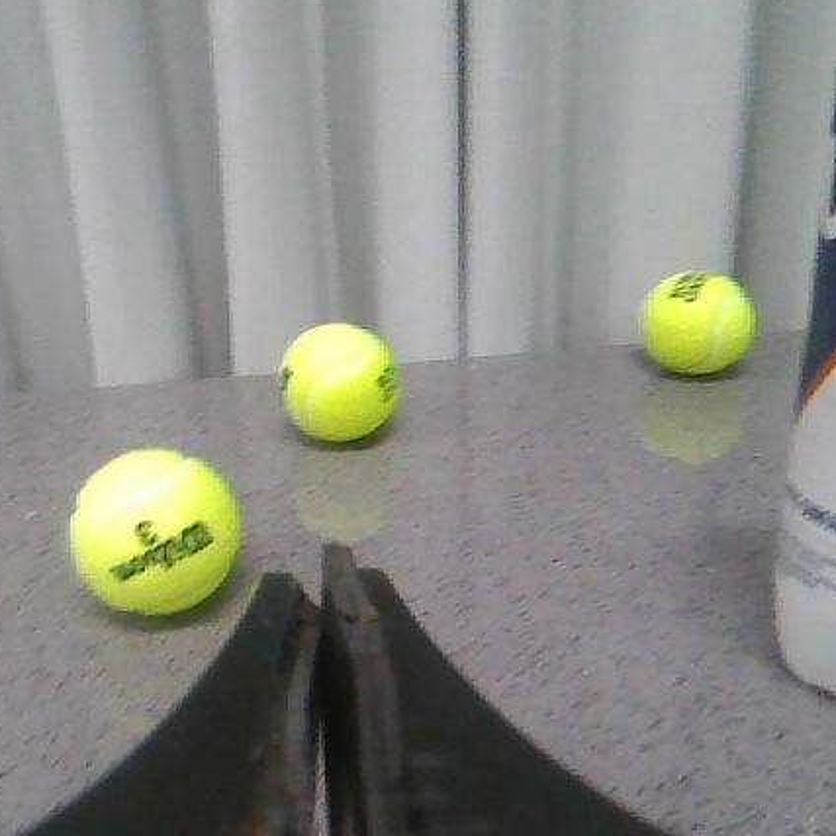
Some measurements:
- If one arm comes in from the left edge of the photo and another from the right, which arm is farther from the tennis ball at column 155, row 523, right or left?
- right
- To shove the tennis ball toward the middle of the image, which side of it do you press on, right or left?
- left
